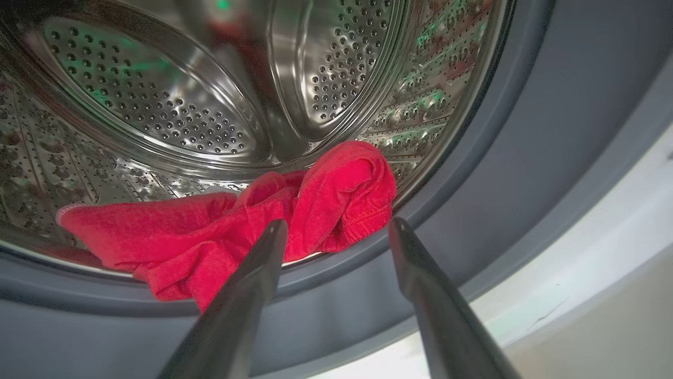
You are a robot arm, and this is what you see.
Quick check: how far is the spot at pixel (331, 347) from the spot at pixel (438, 189) in inches? A rough figure will do. Reply in plain English.
Around 5 in.
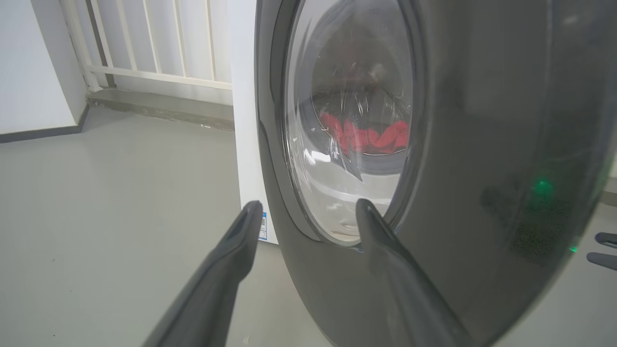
Quick check: how far is the spot at pixel (153, 89) from the spot at pixel (248, 41) in inches? A rough figure will do. Reply in plain English.
Around 47 in.
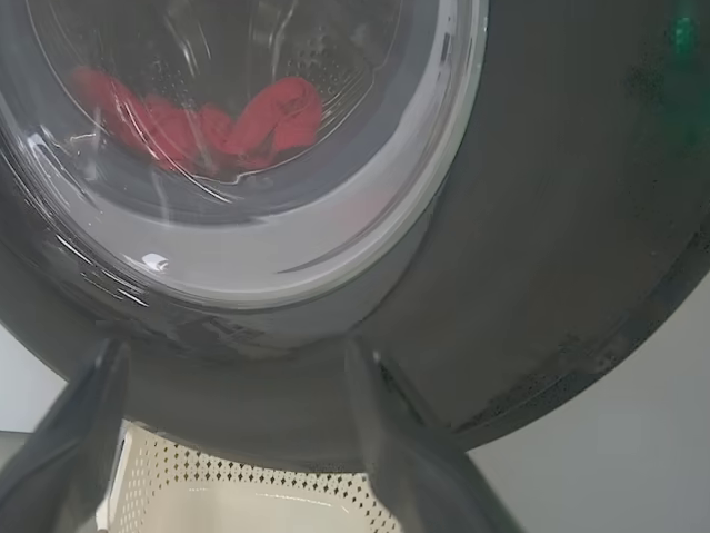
Quick check: how far is the spot at pixel (8, 359) from the spot at pixel (638, 476) in inches? A rough figure will do. Reply in plain English.
Around 33 in.
